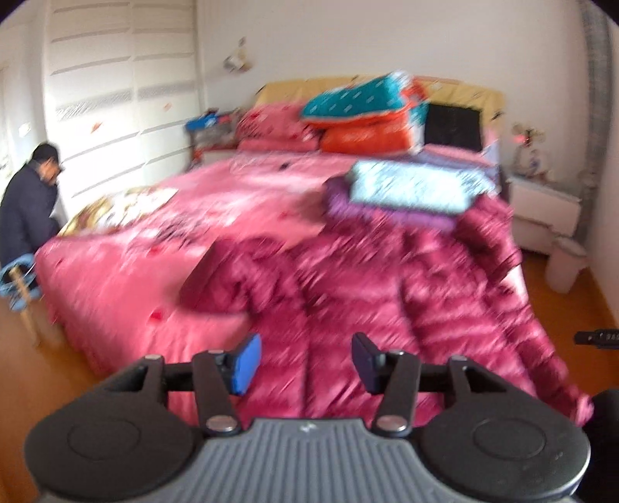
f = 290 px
Question: Is it the case that the big red puffy coat at [387, 279] is closer to the camera than pixel [84, 216]? Write 1 for yes and 0 for no.
Answer: 1

Question: Work out how far the pink bed at [155, 232] is from the camera's viewpoint.
Answer: 78.7cm

Question: Which sits closer to the camera, pixel [149, 266] or pixel [129, 336], in this frame?
Answer: pixel [129, 336]

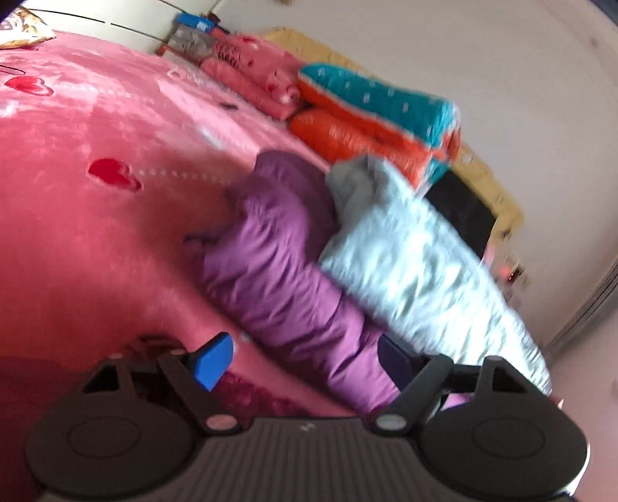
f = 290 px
Question: Is it the case that the pale blue quilted garment at [417, 263] is closer to the camera than pixel [386, 175]? Write 1 for yes and 0 for no.
Answer: 1

Question: Work out how far the pink bed cover at [97, 216] is from the camera's viewpoint.
Answer: 16.1cm

Question: Which sits closer to the camera, pixel [498, 174] or pixel [460, 321], in this frame?
Answer: pixel [460, 321]

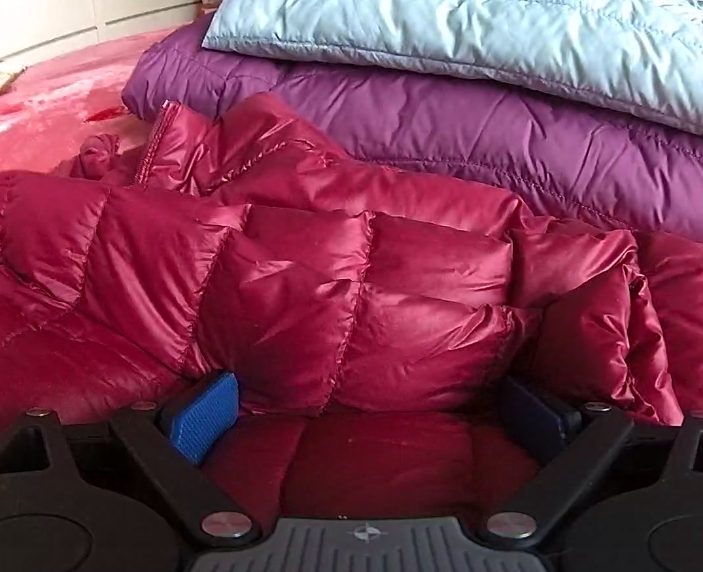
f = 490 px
Question: Is it the case that pixel [202, 343] is closer to the camera than pixel [618, 88]? Write 1 for yes and 0 for no.
Answer: 1

Question: Work out how far the light blue jacket at [530, 35] is from the camera's viewpoint.
Answer: 20.2cm

Question: Which sits closer to the camera, pixel [371, 306] or the folded purple jacket at [530, 165], in this frame?
Answer: pixel [371, 306]

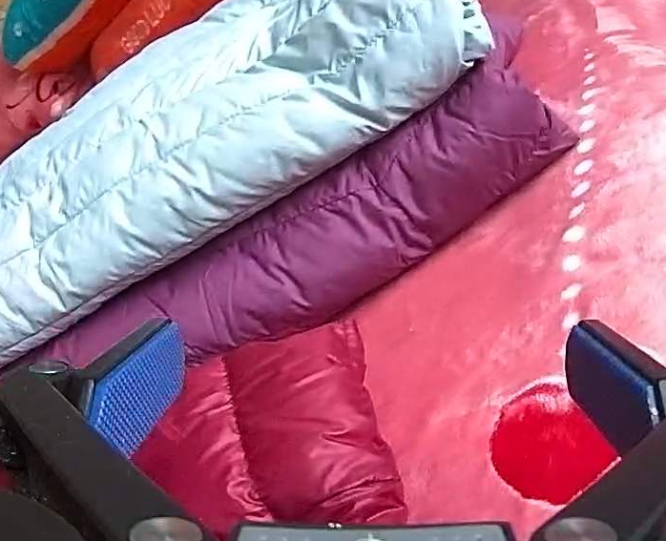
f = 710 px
Question: Work out how far the pink bed at [664, 126] is from the camera's viewpoint.
Answer: 32.7cm

Question: Which sits closer to the camera, pixel [431, 419] or the folded pale blue puffer jacket at [189, 147], in this frame?
Answer: pixel [431, 419]

